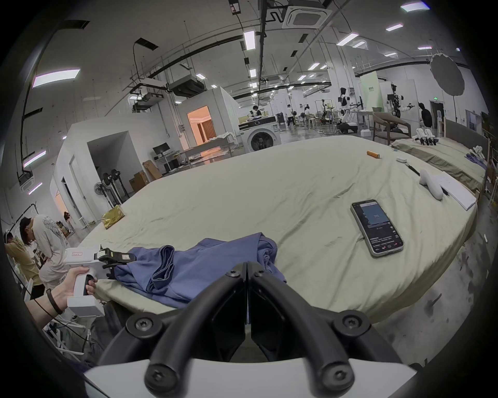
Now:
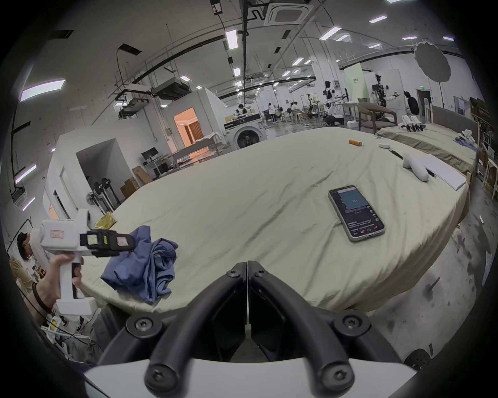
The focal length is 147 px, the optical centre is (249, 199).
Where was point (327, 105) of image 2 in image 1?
[342, 112]
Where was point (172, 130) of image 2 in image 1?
[185, 127]
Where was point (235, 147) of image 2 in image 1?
[249, 149]
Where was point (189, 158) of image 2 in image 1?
[201, 157]
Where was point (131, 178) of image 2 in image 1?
[141, 171]
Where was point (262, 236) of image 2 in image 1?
[286, 247]
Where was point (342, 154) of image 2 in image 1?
[361, 165]
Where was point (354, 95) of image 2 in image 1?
[369, 103]
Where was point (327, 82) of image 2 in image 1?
[342, 89]
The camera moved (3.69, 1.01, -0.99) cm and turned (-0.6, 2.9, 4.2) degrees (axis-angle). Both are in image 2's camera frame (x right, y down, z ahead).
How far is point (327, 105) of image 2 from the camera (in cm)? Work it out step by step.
Match in image 1: (342, 112)
Lens distortion: too large to triangulate
Estimated depth ~ 379.9 cm
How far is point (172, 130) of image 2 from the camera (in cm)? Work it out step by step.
Match in image 1: (185, 127)
Lens distortion: too large to triangulate
Estimated depth ~ 608.2 cm
